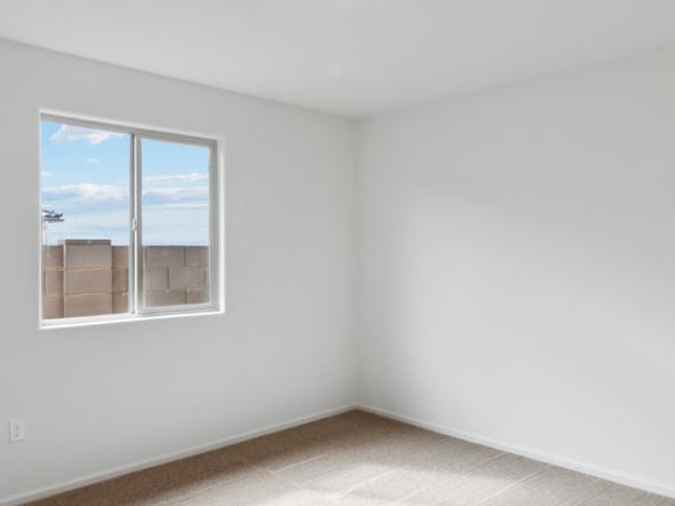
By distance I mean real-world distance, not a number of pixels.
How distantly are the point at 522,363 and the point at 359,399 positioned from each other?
1.50 meters

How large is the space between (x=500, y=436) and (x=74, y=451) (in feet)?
8.59

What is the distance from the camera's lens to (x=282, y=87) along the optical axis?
150 inches

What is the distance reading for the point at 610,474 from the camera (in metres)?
3.36

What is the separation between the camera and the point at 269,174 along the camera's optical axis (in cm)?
411

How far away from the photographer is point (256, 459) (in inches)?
140

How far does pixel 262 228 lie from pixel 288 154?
0.59 meters

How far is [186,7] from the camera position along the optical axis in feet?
8.32

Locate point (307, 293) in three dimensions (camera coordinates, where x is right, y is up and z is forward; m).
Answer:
(-0.23, -0.31, 4.37)

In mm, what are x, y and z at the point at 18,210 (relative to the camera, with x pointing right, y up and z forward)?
(-1636, 219, 2897)

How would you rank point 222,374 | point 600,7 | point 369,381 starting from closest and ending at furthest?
point 600,7 < point 222,374 < point 369,381

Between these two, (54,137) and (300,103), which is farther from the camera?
(300,103)

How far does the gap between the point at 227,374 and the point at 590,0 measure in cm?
289

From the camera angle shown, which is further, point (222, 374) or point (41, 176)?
point (222, 374)

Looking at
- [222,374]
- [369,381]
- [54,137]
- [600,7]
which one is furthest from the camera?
[369,381]

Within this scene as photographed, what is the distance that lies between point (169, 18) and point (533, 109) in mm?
2252

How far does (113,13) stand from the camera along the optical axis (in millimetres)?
2573

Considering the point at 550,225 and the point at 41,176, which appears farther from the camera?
the point at 550,225

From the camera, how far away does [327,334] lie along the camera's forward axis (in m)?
4.52

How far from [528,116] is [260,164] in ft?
5.79

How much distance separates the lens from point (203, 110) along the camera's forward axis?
3716mm

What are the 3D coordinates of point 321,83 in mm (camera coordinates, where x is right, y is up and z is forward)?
(-111, 1077, 3748)

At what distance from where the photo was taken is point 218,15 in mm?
2625
